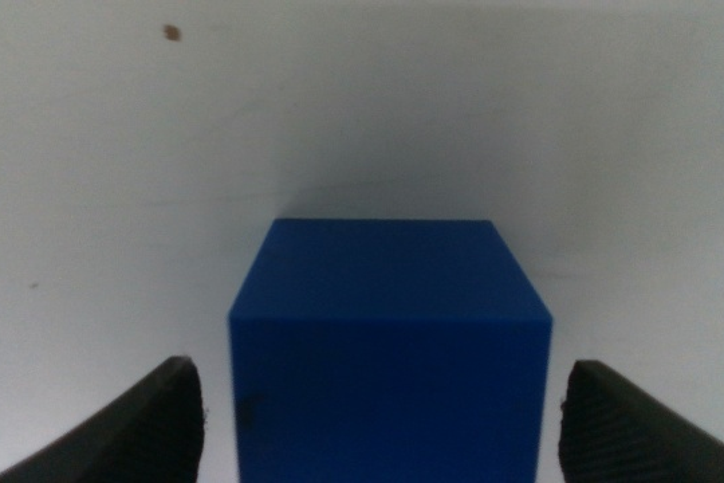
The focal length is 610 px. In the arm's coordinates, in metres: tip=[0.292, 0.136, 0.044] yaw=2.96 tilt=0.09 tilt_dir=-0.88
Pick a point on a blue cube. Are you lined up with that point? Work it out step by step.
Blue cube: at (390, 352)
Where the gripper would land: (383, 402)
Error right in the image ≈ 0.001 m
Error up in the image ≈ 0.015 m
Image right, in the arm's axes = (cos(yaw), sin(yaw)) = (cos(2.96), sin(2.96)) = (-0.984, 0.181)
Image up, in the arm's axes = (-sin(yaw), cos(yaw)) = (-0.181, -0.984)
Move = error right × image right + error up × image up = 0.001 × (-0.984, 0.181) + 0.015 × (-0.181, -0.984) = (-0.004, -0.015) m
Goal = tip + move = (0.292, 0.136) + (-0.004, -0.015) = (0.288, 0.121) m
Length of the move = √((-0.004)² + (-0.015)²) = 0.016 m
Lined up (within 0.02 m)? 0.016 < 0.02, so yes
